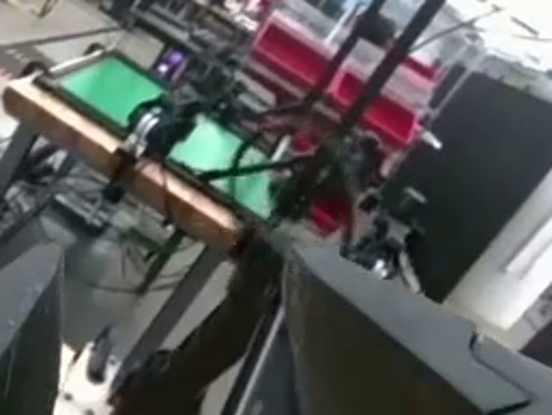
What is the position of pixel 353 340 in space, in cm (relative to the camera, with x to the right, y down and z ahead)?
(0.9, 1.6, 8.8)

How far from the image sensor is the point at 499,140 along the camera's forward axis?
521.6cm

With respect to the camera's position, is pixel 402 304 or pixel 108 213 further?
pixel 108 213

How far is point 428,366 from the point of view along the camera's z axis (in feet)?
0.242

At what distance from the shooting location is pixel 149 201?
1.753 m

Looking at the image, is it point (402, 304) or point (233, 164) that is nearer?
point (402, 304)

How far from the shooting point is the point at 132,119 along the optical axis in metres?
1.697

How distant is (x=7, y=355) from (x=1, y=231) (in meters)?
2.383

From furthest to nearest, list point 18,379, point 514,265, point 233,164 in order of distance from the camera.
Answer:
point 514,265 → point 233,164 → point 18,379

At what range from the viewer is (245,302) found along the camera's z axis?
1.876 feet

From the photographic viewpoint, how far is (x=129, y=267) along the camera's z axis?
2826 mm

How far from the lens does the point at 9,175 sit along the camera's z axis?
1.797 meters

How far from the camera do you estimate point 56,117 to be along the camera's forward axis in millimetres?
1706

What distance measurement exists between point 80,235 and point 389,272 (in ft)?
4.930

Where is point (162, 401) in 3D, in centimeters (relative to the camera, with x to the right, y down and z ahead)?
(-11.9, 19.9, 72.3)

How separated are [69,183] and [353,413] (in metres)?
2.964

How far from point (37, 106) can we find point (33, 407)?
1.741 meters

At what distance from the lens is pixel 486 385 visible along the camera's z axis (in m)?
0.070

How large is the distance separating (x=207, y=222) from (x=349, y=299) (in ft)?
5.514

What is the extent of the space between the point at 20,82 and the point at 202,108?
1.624 feet

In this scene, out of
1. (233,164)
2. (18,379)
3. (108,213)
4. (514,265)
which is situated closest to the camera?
(18,379)

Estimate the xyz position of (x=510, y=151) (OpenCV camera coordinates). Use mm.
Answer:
(1551, -396, 5184)
